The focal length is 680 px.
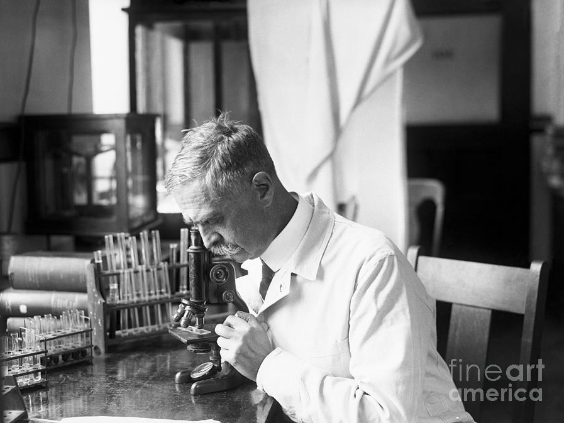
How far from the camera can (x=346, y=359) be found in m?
1.57

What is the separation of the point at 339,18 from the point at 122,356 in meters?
1.45

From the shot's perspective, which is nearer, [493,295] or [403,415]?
[403,415]

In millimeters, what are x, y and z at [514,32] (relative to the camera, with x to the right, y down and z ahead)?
(1969, -1515, 5751)

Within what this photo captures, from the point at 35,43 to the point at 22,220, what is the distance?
77 centimetres

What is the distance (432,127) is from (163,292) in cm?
438

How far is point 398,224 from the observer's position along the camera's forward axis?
271 centimetres

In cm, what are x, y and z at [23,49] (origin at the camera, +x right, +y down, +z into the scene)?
(-109, -69, 287)

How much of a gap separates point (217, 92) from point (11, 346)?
3152mm

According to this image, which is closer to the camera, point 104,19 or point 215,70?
point 104,19

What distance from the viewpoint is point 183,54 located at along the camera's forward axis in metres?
4.65

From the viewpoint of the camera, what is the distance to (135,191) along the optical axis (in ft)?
9.88

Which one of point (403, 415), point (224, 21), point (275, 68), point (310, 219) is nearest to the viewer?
point (403, 415)

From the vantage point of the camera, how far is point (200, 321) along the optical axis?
174cm

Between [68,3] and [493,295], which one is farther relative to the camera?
[68,3]

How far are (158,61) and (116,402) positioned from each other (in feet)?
10.6

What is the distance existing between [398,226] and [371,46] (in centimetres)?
71

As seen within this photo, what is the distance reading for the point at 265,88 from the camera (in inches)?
106

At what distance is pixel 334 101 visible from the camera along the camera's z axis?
2.59m

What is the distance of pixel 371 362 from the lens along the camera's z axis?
1458mm

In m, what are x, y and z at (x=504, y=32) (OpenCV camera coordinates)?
(1.90, -1.52, 5.78)

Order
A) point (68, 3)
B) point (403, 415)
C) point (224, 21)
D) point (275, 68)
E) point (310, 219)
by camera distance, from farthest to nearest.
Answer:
point (224, 21) > point (68, 3) > point (275, 68) > point (310, 219) > point (403, 415)

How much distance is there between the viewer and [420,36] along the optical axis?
8.40 ft
